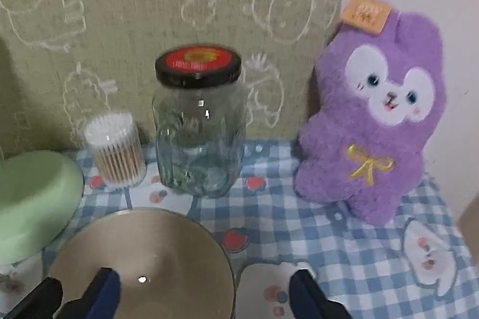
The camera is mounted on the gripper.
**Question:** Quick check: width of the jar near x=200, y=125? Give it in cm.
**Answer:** 8.0 centimetres

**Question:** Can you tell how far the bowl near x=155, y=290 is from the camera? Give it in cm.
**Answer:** Roughly 20.3 centimetres.

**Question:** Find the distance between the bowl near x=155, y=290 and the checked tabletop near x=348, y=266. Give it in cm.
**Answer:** Estimated: 17.1 centimetres.

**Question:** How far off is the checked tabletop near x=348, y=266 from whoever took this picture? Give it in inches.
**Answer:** The depth is 9.4 inches.

